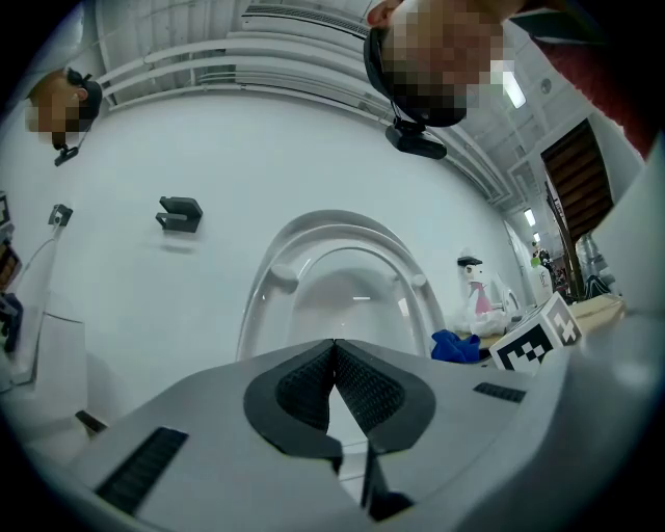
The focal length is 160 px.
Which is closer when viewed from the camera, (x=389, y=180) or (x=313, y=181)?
(x=313, y=181)

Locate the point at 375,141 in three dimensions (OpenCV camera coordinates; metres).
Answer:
(0.435, -1.194, 1.275)

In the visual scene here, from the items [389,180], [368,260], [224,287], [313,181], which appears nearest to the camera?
[368,260]

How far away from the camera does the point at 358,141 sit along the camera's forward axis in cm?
116.7

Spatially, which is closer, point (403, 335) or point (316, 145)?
point (403, 335)

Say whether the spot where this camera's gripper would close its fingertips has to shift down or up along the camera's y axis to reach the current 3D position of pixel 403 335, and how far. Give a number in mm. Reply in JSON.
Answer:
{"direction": "down", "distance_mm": 100}

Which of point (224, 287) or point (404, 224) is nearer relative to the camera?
point (224, 287)

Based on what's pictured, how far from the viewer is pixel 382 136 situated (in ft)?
4.58

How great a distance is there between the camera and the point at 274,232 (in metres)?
0.65

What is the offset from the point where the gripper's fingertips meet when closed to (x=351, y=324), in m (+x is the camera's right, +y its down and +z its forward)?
(0.033, 0.068, 0.187)

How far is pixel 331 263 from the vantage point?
353 millimetres

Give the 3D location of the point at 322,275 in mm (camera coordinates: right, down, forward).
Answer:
(-18, 26, 334)

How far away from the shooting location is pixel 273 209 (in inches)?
26.98

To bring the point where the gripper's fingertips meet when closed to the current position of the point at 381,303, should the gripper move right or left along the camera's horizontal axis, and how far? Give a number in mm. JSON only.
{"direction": "right", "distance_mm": 104}

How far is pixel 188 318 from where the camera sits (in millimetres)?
433

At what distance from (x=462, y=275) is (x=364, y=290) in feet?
3.90

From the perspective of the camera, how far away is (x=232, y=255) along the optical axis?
1.841ft

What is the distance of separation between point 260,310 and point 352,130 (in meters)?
1.71

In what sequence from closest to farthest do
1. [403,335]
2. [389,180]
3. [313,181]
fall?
[403,335], [313,181], [389,180]

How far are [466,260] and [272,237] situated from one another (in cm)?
136.5

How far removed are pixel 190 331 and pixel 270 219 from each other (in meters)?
0.56

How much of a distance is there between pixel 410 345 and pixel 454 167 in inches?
122.32

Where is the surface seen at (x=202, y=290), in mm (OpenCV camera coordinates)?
(-480, 100, 482)

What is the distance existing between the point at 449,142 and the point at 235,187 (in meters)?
2.48

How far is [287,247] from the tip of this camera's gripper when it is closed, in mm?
198

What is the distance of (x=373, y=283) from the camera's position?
352 millimetres

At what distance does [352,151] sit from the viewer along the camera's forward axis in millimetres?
1073
